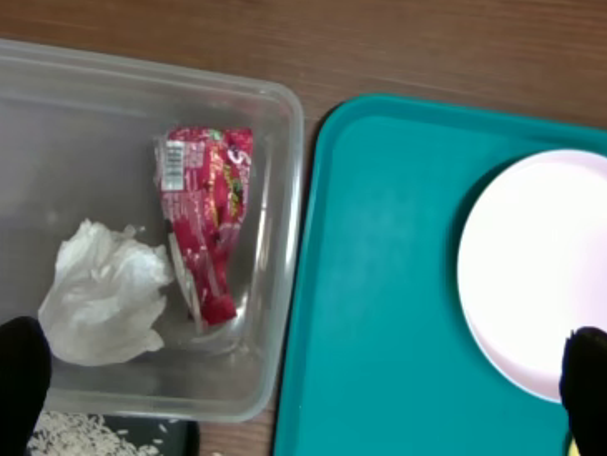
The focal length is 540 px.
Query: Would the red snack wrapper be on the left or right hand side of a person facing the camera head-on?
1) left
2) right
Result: 2) right
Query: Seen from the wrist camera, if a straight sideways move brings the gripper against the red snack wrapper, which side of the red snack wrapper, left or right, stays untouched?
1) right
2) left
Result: 2) left
